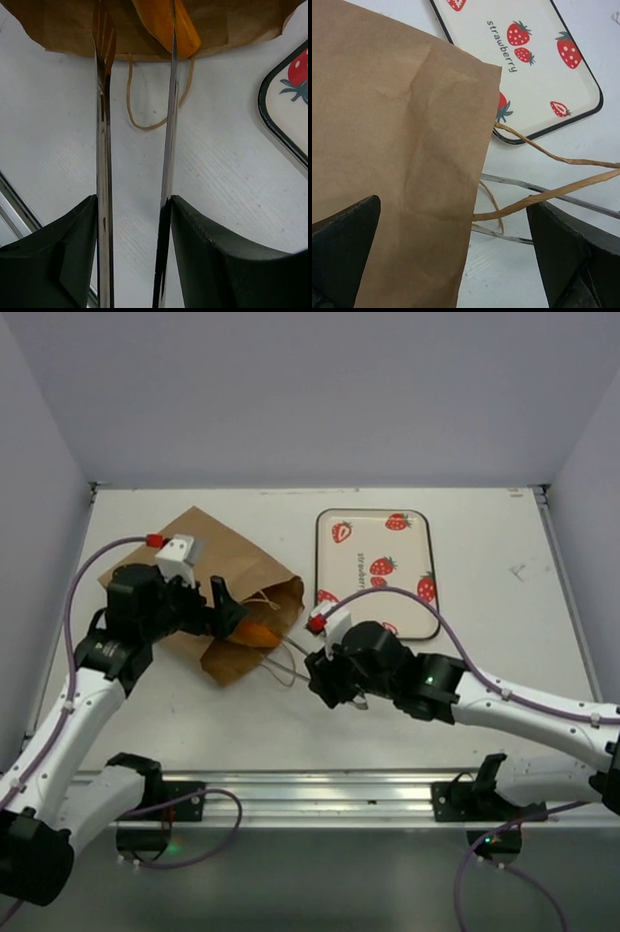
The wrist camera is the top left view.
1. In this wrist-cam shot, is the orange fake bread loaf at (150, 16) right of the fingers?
yes
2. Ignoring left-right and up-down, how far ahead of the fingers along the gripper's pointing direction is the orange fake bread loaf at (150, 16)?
It's 19 cm.
